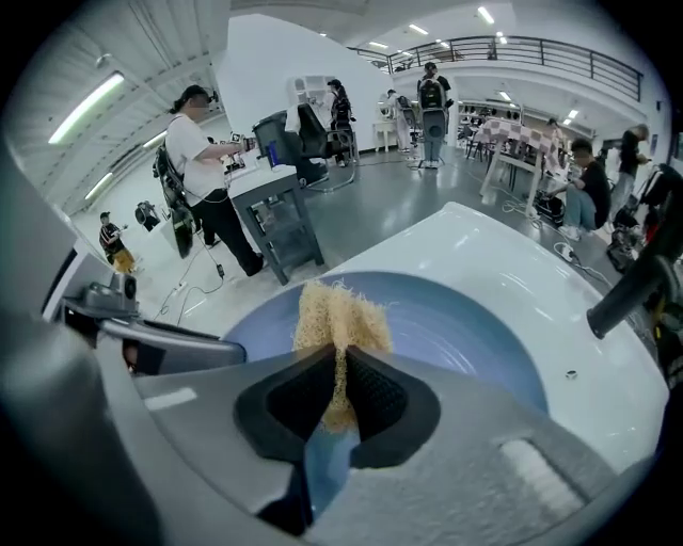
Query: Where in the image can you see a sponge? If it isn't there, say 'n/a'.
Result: (337, 315)
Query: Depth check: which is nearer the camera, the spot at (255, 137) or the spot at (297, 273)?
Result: The spot at (297, 273)
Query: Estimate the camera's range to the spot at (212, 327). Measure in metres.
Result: ~1.067 m
